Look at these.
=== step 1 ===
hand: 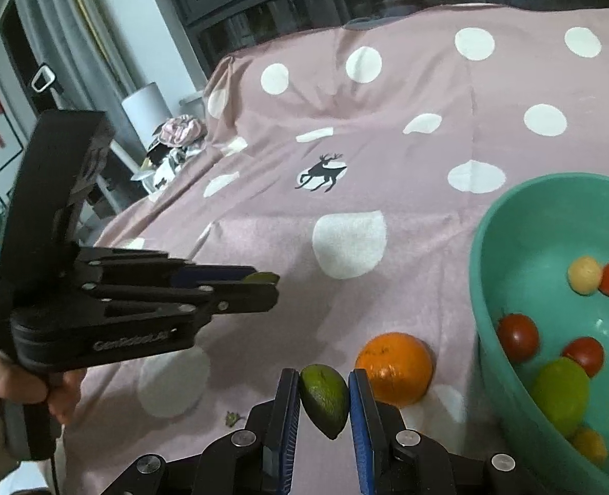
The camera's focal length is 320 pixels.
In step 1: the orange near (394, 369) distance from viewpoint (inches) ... 5.8
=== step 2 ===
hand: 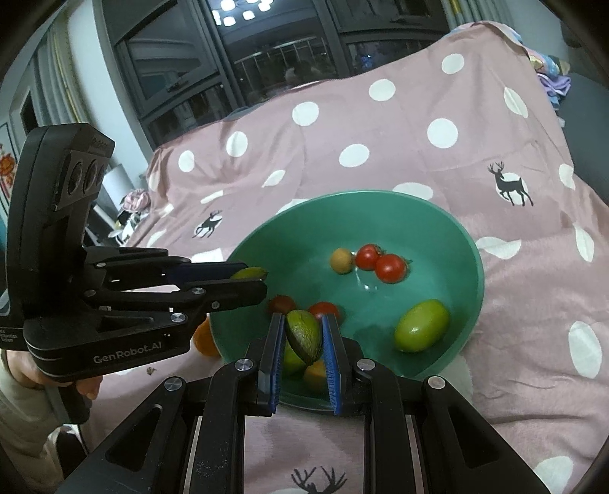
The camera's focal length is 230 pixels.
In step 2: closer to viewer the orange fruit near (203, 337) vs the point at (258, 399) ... point at (258, 399)
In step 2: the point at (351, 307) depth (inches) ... 8.9
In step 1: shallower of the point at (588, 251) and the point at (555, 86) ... point at (588, 251)
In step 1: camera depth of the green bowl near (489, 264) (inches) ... 5.8
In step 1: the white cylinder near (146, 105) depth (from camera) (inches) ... 40.9
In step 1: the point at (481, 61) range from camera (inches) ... 15.8
